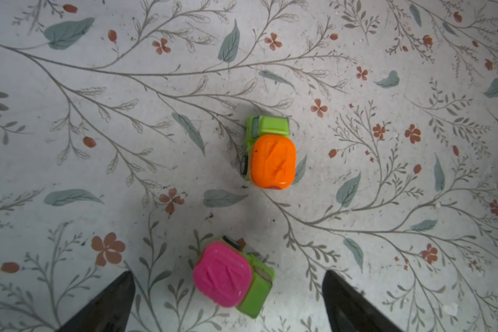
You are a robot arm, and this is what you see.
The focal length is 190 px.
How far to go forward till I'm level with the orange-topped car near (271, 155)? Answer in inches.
1.5 in.
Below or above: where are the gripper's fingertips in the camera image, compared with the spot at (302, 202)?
Below.
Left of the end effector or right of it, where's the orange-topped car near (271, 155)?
Right.
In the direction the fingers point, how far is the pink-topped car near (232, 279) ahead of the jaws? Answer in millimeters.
7 mm.
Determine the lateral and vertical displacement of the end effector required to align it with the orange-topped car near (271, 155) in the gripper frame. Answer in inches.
Right 1.0 in; up 1.8 in.
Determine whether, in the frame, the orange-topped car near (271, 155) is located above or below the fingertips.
Above.
